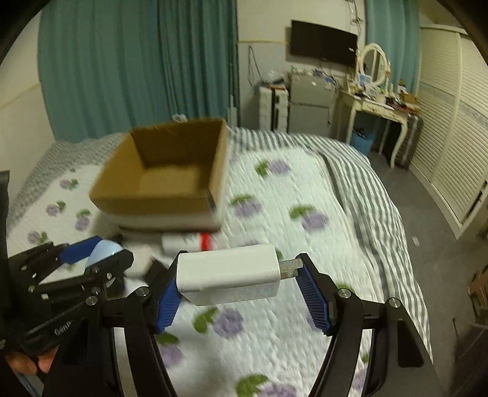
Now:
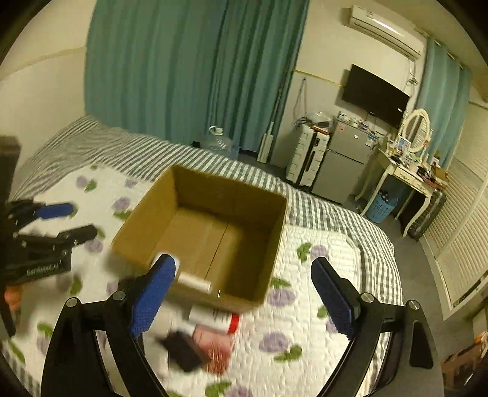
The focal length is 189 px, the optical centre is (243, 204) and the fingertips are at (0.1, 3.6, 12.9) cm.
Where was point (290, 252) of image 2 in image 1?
[250, 172]
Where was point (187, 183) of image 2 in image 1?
[145, 141]
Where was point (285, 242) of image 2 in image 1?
[242, 165]
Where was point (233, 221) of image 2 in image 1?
[192, 161]
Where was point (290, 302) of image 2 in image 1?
[257, 210]
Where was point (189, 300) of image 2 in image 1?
[158, 232]
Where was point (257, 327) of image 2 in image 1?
[231, 242]
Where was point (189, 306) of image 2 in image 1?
[160, 237]
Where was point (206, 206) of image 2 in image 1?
[167, 157]
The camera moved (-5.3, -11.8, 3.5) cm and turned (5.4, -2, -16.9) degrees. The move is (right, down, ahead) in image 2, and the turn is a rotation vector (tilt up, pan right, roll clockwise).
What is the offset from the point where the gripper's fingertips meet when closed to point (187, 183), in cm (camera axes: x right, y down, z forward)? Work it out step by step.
In image 1: (145, 141)
Lens distortion: too large to triangulate
Depth ≈ 34.4 cm
Right of the camera ≈ -10.6 cm
Down from the camera ≈ -4.0 cm
From the fingertips = (right, down, depth) − fingertips = (-10.6, -4.0, 34.4) − (0.1, 3.6, 12.9) = (-10.7, -7.6, 21.5) cm
Between the fingers? no
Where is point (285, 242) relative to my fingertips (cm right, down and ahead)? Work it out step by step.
In image 1: (242, 165)
Lens distortion: small
Corrected for the turn = (242, 165) rotated by (-5.4, 2, 16.9) degrees = (257, 185)
Disparity in y = 185 − 242 = -57 px
Pixels from centre = 185 − 204 = -19 px
Depth = (focal length × move down − pixels from centre × move ahead) / disparity = (189 × (-11.8) − (-19) × 3.5) / (-57) = (-2230.2 − (-66.5)) / (-57) = -2163.7 / (-57) = 38.0 cm
Right of the camera ≈ 8.6 cm
Down from the camera ≈ 7.7 cm
From the fingertips = (right, down, depth) − fingertips = (8.6, 7.7, 38.0) − (0.1, 3.6, 12.9) = (8.5, 4.1, 25.1) cm
Between the fingers? no
